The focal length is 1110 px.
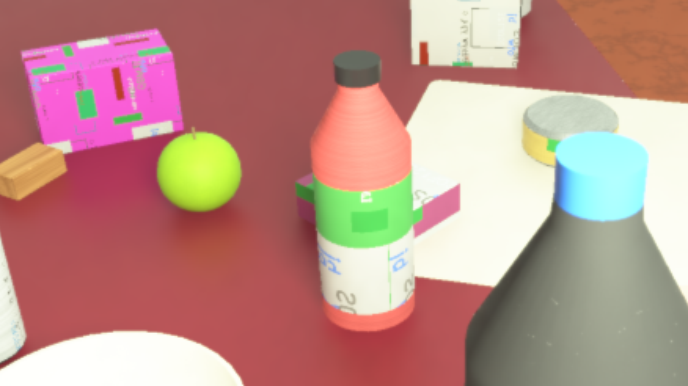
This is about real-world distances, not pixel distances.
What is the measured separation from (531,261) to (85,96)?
70.6cm

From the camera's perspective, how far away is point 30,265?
0.875 meters

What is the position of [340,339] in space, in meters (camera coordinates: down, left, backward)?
(0.102, 0.003, -0.775)

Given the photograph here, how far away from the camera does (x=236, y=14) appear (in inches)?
50.90

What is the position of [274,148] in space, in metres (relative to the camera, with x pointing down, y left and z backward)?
(-0.040, 0.062, -1.017)

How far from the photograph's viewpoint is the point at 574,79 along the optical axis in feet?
3.650

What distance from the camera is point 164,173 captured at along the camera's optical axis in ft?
2.957

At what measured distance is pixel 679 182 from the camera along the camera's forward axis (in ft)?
3.050

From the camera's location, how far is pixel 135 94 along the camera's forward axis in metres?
1.022

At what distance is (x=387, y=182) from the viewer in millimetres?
723

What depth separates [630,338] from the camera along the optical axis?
0.357m

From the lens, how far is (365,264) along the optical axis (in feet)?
2.466

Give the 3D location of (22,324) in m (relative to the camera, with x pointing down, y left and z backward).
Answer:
(0.090, 0.220, -0.787)
